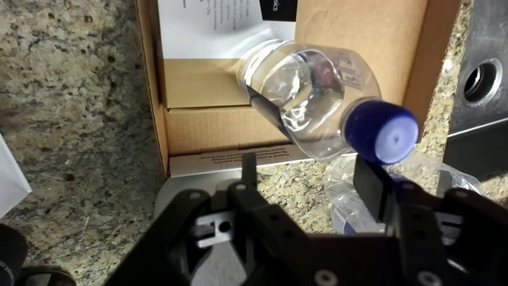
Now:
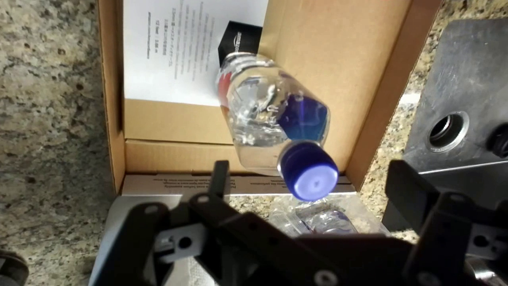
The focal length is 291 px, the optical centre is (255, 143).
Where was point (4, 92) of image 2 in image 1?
[32, 75]
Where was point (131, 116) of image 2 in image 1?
[172, 81]
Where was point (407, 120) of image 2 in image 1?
[456, 57]
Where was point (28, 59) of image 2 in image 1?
[54, 32]
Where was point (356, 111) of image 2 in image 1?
[403, 53]
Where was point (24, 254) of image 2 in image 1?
[70, 267]
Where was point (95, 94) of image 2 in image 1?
[128, 66]
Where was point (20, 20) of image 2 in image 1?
out of view
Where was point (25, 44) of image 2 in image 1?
[49, 14]
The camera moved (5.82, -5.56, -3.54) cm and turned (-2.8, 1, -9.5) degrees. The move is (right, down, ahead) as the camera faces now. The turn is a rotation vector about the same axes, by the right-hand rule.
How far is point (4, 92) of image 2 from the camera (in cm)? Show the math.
Same point in image 1: (32, 75)
Lens distortion: small
With the camera's turn undone = (32, 75) rotated by (2.8, -1, 9.5) degrees = (36, 21)
Disparity in y = 21 - 92 = -71 px
Pixels from centre = 21 - 143 = -122 px
Depth = (focal length * move down - pixels from centre * move ahead) / disparity = (291 * (-5.56) - (-122) * (-3.54)) / (-71) = (-1617.96 - 431.88) / (-71) = -2049.84 / (-71) = 28.9 cm
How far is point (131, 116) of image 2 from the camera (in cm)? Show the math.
Same point in image 1: (172, 81)
Lens distortion: small
With the camera's turn undone = (172, 81) rotated by (2.8, -1, 9.5) degrees = (178, 52)
Disparity in y = 52 - 116 = -64 px
Pixels from centre = 52 - 143 = -91 px
Depth = (focal length * move down - pixels from centre * move ahead) / disparity = (291 * (-5.56) - (-91) * (-3.54)) / (-64) = (-1617.96 - 322.14) / (-64) = -1940.1 / (-64) = 30.3 cm
